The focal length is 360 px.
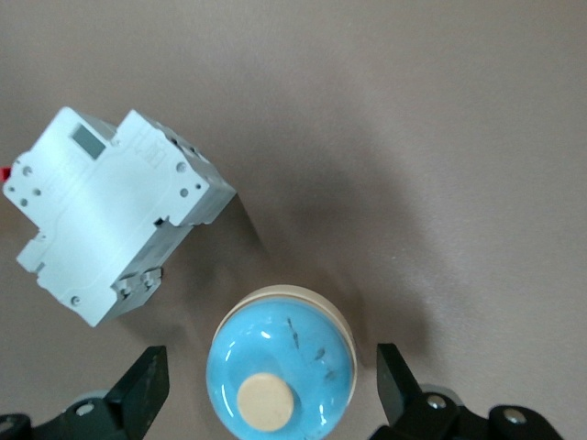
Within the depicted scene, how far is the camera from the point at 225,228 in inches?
6.44

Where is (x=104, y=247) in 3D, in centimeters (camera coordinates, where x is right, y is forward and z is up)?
(-7.3, 13.4, -1.0)

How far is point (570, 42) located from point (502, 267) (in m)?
0.097

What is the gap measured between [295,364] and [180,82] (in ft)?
0.440

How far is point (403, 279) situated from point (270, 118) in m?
0.093

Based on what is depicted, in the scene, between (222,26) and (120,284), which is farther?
(222,26)

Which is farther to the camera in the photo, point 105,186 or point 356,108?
point 356,108

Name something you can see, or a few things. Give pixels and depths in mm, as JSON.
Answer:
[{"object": "bell", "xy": [280, 367], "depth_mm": 123}]

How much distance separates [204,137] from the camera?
16.4cm

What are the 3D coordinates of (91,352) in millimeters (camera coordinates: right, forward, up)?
(-100, 173, -64)

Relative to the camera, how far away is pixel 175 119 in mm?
166

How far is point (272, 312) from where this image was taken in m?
0.135

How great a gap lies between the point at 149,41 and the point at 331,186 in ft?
0.363

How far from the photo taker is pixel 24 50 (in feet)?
0.574

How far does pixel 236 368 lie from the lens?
0.419 feet

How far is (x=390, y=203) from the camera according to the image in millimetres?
155

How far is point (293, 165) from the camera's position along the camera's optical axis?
160 millimetres
